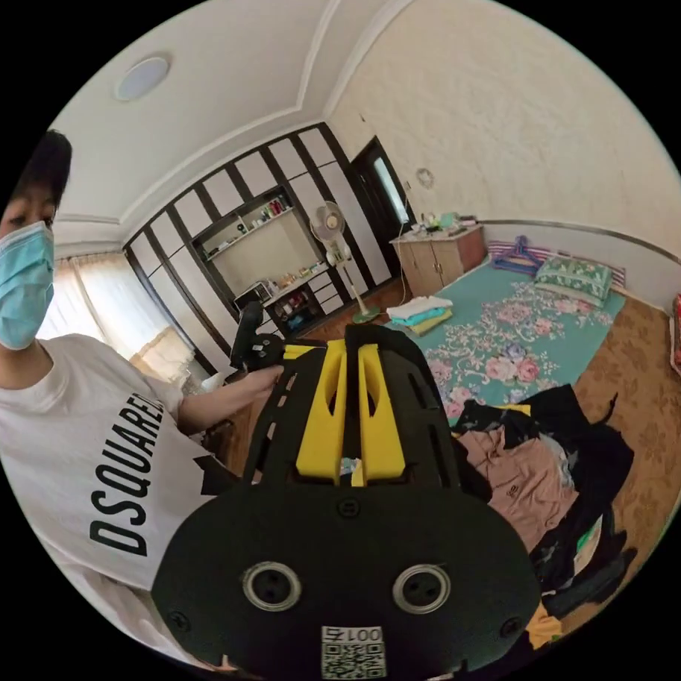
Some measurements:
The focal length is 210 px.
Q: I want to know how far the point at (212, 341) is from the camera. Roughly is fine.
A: 364 centimetres.
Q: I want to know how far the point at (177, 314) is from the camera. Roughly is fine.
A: 322 centimetres.
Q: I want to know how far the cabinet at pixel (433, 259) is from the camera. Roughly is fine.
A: 226 centimetres.
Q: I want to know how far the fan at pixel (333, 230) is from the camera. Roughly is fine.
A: 266 centimetres.
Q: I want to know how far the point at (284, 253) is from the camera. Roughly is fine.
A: 391 centimetres.
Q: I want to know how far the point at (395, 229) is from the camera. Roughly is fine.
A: 357 centimetres.
